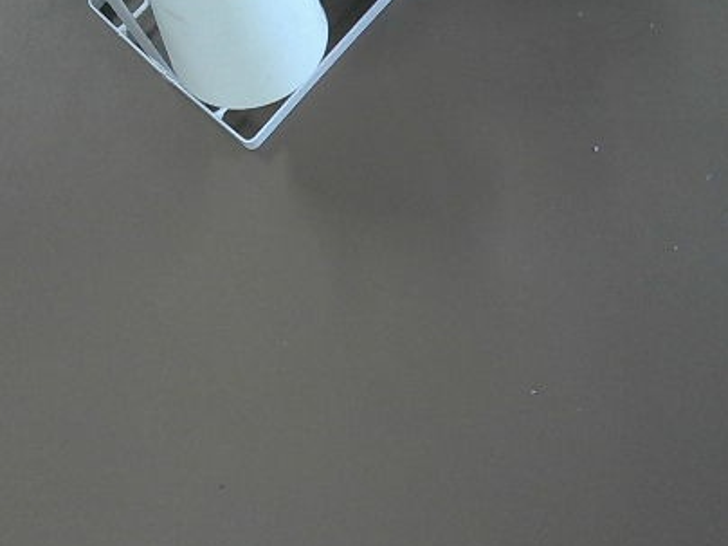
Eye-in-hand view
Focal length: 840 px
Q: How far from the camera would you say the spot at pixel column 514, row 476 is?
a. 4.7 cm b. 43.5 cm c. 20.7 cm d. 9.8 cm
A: b
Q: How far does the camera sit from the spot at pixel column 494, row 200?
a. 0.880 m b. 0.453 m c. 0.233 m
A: b
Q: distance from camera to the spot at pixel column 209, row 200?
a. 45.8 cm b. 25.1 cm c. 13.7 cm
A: a
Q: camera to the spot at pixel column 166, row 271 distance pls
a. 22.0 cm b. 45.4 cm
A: b
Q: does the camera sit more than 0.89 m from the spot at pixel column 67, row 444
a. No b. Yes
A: a
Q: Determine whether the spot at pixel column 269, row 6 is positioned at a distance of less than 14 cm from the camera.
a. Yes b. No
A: b
